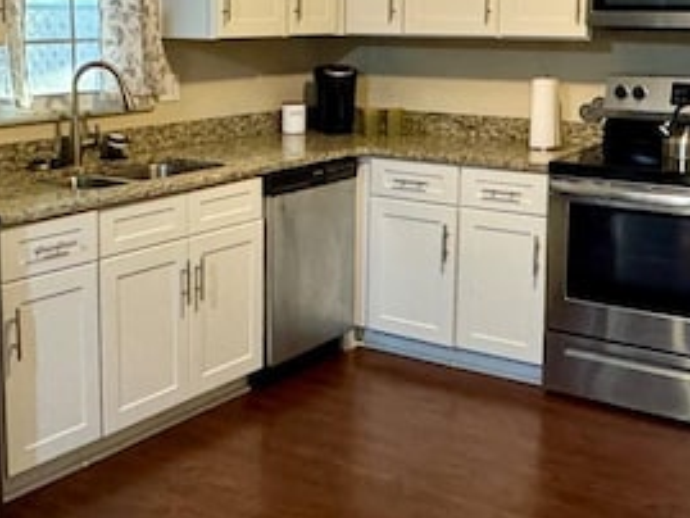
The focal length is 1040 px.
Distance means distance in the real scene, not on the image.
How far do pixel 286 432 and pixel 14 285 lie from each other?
1.19 m

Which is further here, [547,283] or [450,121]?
[450,121]

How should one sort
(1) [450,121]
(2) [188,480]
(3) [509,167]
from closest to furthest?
1. (2) [188,480]
2. (3) [509,167]
3. (1) [450,121]

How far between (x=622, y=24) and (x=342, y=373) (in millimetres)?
1797

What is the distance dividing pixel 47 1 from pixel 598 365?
8.22 feet

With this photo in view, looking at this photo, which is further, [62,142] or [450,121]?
[450,121]

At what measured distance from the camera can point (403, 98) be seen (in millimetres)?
5071

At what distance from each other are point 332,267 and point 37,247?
1.60m

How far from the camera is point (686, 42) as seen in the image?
13.9ft

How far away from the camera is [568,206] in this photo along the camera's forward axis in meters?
4.03

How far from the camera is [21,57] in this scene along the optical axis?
12.1 feet

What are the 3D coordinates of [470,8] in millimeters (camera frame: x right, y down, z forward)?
(536, -1073, 4397)

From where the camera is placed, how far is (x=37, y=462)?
10.6ft

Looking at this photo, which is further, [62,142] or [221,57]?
[221,57]

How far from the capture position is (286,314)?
4207 mm

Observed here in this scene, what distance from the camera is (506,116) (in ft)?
15.6

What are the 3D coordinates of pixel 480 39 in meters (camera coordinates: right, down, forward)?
(0.63, -1.02, 4.77)

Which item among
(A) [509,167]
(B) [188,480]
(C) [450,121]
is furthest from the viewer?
(C) [450,121]

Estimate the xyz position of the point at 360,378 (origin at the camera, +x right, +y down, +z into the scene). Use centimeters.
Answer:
(6, 48, 433)

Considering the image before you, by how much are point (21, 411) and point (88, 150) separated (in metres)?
1.17

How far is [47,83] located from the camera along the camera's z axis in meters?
3.82

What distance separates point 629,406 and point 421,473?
99cm

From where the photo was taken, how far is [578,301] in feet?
13.4
